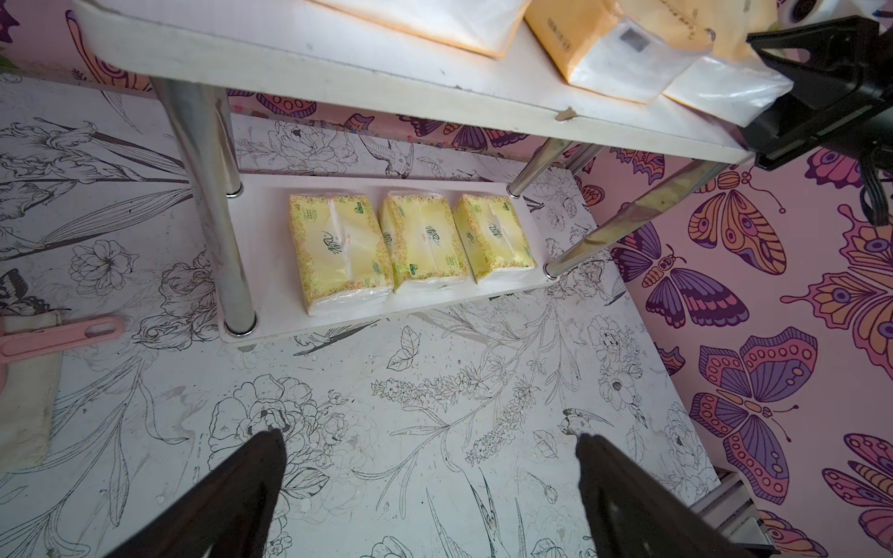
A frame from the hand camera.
Question: How far do I need to slide sideways to line up with the pink handle at column 63, row 333?
Answer: Lining my fingers up with the pink handle at column 63, row 333 takes a sideways move of 13.8in left.

Question: How far in the gripper's pointing direction does the pink handle at column 63, row 333 lie beyond the fingertips?
Answer: The approach depth from the fingertips to the pink handle at column 63, row 333 is about 7.0in.

